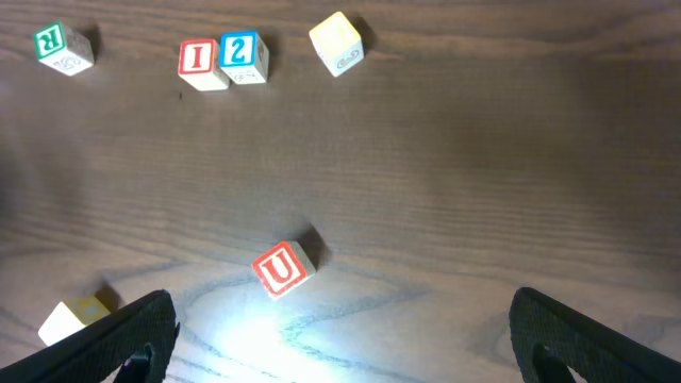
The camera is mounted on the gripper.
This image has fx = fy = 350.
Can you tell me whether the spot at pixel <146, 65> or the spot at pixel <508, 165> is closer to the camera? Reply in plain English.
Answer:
The spot at pixel <508, 165> is nearer.
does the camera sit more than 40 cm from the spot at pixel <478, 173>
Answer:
No
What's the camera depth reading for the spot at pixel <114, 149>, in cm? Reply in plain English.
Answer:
The depth is 31.2 cm.
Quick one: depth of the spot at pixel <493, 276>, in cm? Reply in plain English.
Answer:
The depth is 24.5 cm.
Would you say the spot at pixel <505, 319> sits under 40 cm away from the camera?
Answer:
Yes
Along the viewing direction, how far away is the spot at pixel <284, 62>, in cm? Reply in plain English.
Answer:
Estimated at 29.6 cm.
